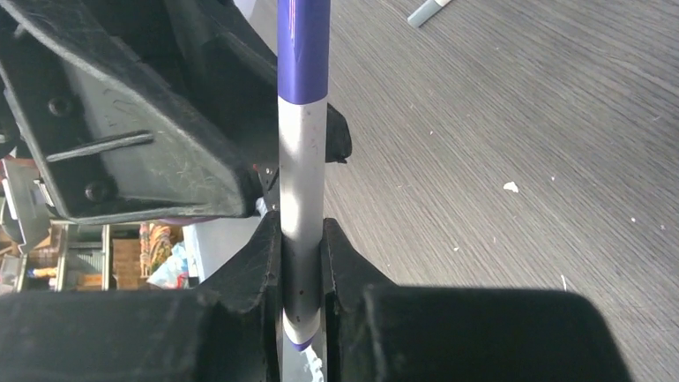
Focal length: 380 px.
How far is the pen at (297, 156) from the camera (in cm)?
10.1
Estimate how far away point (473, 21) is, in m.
0.28
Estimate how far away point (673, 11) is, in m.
0.18
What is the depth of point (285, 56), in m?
0.09
